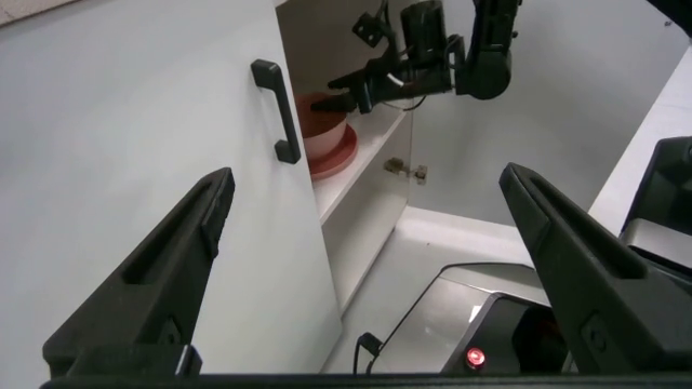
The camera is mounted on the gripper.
depth at the black handle: 0.30 m
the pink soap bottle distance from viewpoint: Not found
